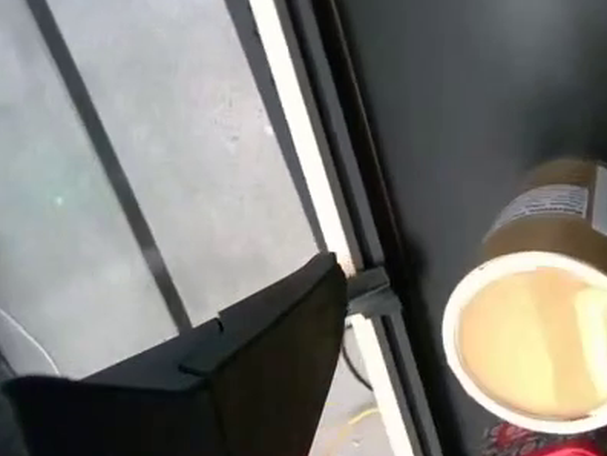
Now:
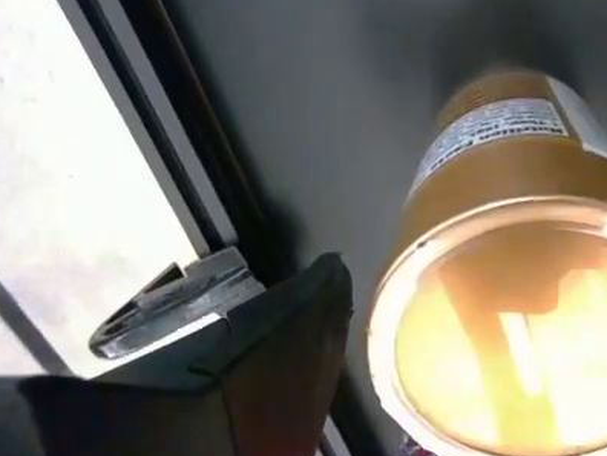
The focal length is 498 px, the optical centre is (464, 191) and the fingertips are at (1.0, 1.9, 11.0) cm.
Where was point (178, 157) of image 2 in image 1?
[354, 196]
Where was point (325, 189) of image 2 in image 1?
[449, 232]
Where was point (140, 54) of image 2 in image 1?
[338, 113]
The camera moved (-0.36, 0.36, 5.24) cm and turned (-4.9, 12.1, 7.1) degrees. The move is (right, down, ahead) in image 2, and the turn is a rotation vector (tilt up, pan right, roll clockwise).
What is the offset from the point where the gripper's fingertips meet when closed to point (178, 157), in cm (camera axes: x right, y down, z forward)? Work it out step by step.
In image 1: (354, 196)
Lens distortion: small
With the camera's turn undone = (354, 196) rotated by (4.9, -12.1, -7.1) degrees = (235, 174)
Parallax in x = 235 − 178 = 57 px
Pixels from centre = 235 − 464 = -229 px
Depth = (focal length × move right − pixels from centre × move ahead) ÷ parallax = (498 × (-0.36) − (-229) × 5.24) ÷ 57 = (-179.28 − (-1199.96)) ÷ 57 = 1020.68 ÷ 57 = 17.9 cm
Right of the camera = (x − centre x) × depth ÷ focal length = (178 − 464) × 17.9 ÷ 498 = -10.3 cm
Down from the camera = (y − centre y) × depth ÷ focal length = (157 − 191) × 17.9 ÷ 498 = -1.2 cm
Offset = (right, down, depth) − fingertips = (-10.3, -1.2, 17.9) − (1.0, 1.9, 11.0) = (-11.3, -3.1, 6.9) cm
Would closing now pinch that exact spot? no
